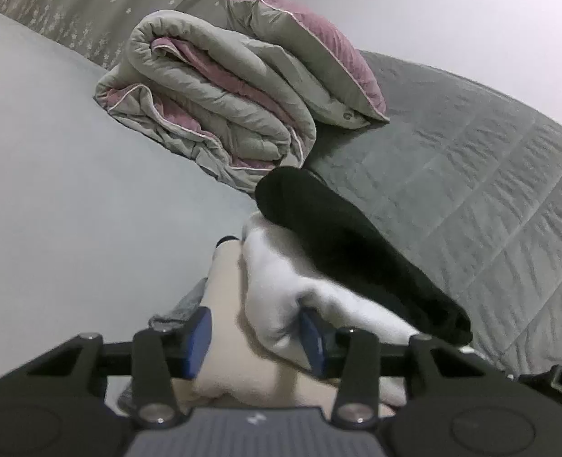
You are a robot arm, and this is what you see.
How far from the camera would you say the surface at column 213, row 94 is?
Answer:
64.3 cm
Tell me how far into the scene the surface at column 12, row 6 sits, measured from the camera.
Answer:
106.9 cm
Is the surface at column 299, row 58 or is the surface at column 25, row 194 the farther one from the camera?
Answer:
The surface at column 299, row 58
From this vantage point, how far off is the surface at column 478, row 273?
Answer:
54.4 cm
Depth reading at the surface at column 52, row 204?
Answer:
23.9 cm
